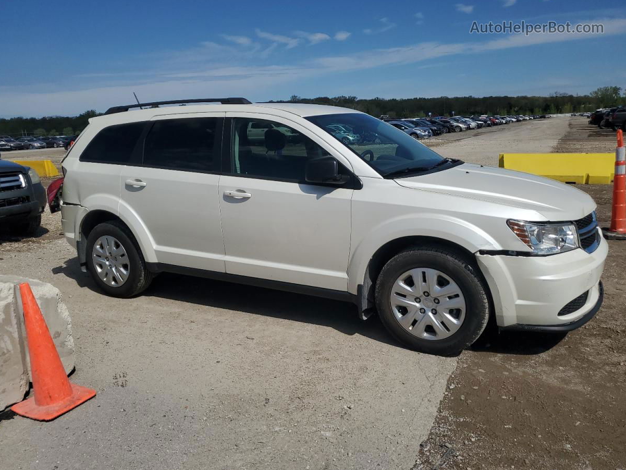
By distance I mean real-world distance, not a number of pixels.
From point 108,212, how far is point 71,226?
1.85 feet

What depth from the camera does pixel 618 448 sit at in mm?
3208

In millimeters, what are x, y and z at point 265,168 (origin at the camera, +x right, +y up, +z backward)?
(-408, 563, -4988)

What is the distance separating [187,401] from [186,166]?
2.30m

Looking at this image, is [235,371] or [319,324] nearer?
[235,371]

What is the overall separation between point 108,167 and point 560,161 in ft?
33.9

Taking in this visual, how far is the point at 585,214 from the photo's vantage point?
4.39 metres

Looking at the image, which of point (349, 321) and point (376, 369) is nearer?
point (376, 369)

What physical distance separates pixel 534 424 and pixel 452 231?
1367mm

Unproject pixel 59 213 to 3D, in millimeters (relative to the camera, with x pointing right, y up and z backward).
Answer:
(-5468, 473, -12603)

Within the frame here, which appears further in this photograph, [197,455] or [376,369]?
[376,369]

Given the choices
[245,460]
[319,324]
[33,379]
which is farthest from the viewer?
[319,324]

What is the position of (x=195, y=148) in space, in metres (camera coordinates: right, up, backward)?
(-1.07, 0.79, -5.36)

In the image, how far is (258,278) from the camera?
16.7ft

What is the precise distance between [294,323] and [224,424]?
1.76m

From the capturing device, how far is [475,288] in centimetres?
414

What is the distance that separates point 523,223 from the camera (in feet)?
13.2

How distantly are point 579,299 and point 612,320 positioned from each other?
40.3 inches

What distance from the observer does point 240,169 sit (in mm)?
5106

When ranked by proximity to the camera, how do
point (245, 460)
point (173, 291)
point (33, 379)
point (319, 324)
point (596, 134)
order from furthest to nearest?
point (596, 134), point (173, 291), point (319, 324), point (33, 379), point (245, 460)

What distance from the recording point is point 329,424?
139 inches

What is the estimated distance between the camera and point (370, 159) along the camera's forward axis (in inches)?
189

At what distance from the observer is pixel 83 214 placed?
19.6 feet
